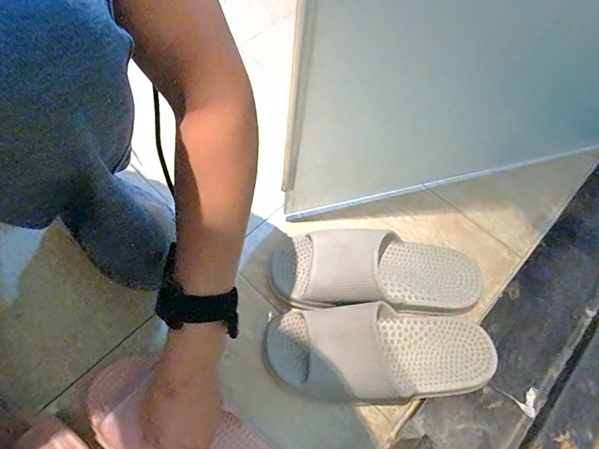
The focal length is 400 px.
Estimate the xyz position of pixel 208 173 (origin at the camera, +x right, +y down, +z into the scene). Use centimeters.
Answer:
(-6.4, -3.5, 27.7)

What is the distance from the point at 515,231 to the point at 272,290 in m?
0.362

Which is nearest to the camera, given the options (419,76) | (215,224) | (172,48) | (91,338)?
(172,48)

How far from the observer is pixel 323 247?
1.711 feet

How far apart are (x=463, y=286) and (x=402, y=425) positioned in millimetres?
185

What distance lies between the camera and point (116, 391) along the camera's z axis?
0.430 m

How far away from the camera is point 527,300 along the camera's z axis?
55.3 cm

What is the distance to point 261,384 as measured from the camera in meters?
0.470

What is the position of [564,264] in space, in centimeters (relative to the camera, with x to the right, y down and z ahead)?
(36.0, 5.4, 56.8)

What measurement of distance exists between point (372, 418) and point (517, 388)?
176 mm

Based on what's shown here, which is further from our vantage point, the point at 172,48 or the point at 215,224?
the point at 215,224

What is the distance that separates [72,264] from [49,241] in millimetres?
44

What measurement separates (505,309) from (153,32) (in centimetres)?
52.7

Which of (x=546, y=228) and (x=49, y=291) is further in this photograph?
(x=546, y=228)

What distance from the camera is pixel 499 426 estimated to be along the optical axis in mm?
465

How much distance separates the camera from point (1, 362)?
45.8 centimetres

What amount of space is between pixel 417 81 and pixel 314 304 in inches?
10.75

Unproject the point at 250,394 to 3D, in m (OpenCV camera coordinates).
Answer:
(-0.056, 0.195, 0.459)

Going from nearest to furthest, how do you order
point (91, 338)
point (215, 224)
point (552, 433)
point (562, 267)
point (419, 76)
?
point (215, 224), point (419, 76), point (552, 433), point (91, 338), point (562, 267)

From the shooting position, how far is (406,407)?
18.84 inches

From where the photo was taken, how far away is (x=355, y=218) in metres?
0.593

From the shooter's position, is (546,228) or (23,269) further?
(546,228)

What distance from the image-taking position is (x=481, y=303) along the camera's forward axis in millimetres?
551
